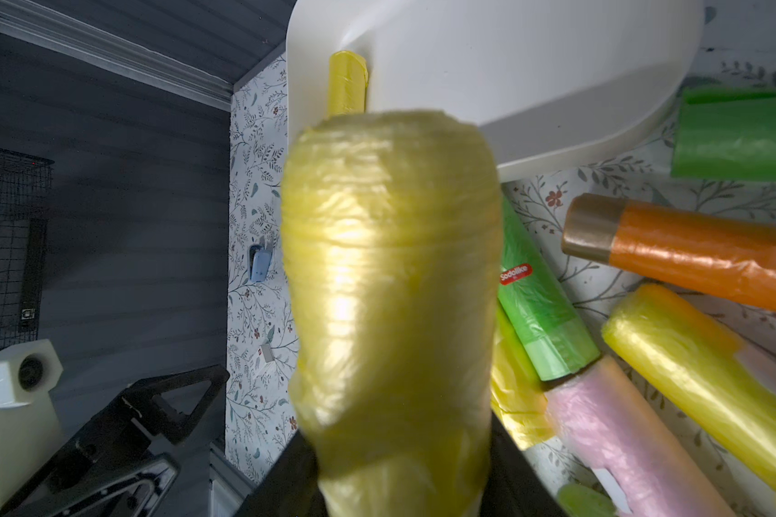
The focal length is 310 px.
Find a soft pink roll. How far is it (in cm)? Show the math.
Position in the image: (609, 426)
Endpoints: (602, 484), (670, 431)
Apparent span = sqrt((670 - 602)**2 + (484 - 431)**2) = 86 px
True span ~ 5.1 cm
Depth = focal length * true span / apparent span = 310 * 5.1 / 86 = 18.4 cm
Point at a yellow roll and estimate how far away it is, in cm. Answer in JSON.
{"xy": [767, 417], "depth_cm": 15.0}
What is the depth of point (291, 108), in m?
0.373
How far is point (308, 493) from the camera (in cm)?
6.8
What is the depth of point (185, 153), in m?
0.647
